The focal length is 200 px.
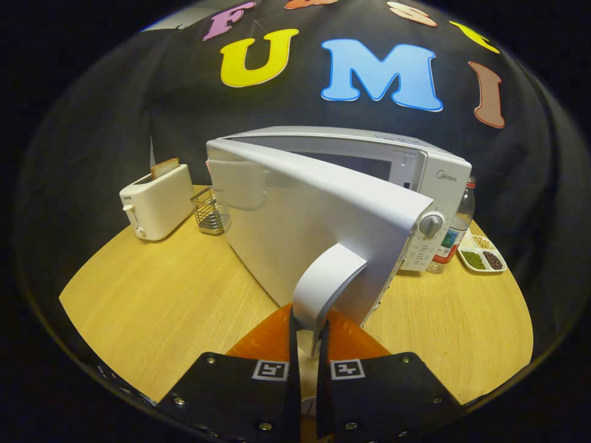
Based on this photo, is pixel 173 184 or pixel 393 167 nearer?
pixel 393 167

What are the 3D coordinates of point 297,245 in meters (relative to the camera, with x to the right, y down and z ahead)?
(0.001, 0.021, 0.153)

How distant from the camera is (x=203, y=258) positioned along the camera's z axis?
0.38 metres

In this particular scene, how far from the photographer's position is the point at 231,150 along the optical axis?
200 millimetres

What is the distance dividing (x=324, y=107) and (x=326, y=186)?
1.783ft

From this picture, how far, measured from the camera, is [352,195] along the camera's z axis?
96mm

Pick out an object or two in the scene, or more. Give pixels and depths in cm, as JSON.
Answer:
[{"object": "white microwave door", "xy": [316, 227], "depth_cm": 12.5}, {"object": "round wooden table", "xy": [156, 295], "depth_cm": 28.9}, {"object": "curved white plastic door handle", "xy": [325, 285], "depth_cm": 9.6}, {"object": "bottle", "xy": [455, 237], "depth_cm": 25.9}, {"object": "boxy white microwave", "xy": [434, 172], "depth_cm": 20.2}, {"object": "white toaster", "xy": [154, 203], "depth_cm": 40.2}]

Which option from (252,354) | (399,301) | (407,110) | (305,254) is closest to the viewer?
(252,354)

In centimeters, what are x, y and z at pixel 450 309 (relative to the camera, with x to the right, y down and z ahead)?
(25.6, 16.7, 22.9)

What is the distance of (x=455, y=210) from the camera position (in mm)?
219

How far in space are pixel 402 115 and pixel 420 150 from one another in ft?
1.17

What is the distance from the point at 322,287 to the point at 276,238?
91 mm

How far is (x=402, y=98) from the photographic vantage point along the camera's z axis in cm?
40.0

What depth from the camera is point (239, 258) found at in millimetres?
375

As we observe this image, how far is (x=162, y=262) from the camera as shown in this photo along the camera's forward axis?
370mm

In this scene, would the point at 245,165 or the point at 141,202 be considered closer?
the point at 245,165

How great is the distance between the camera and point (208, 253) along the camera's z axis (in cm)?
39.7

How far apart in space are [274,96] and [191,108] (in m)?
0.36
